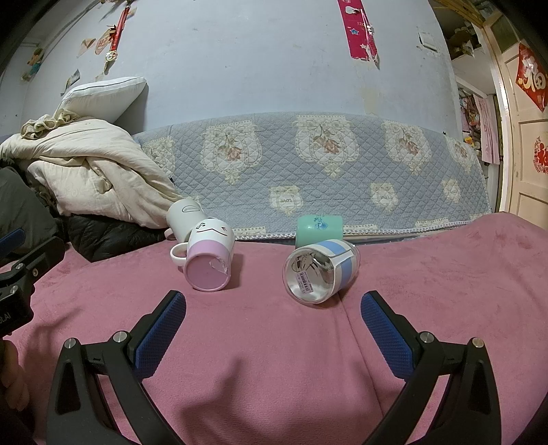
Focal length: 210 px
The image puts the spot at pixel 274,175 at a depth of 58.2 cm.
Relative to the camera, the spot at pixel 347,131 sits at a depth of 55.7 cm.
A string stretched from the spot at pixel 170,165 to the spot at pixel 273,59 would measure 52.8 cm.
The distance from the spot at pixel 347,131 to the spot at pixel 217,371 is 64.5 cm.
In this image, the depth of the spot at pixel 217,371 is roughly 14.9 cm.
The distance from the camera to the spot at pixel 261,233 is 51.7 cm.
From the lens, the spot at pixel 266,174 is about 58.4 cm away.
